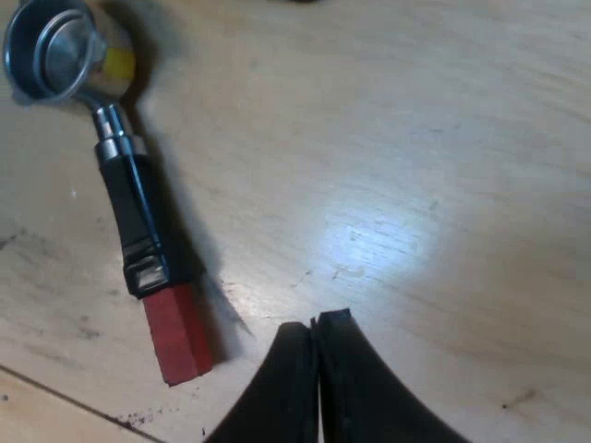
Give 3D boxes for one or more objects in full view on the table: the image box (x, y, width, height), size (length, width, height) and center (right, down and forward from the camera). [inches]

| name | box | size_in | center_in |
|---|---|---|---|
| red block | [143, 284, 69, 102] | [1.8, 0.9, 0.9] | [-2.2, 2.2, 11.4] |

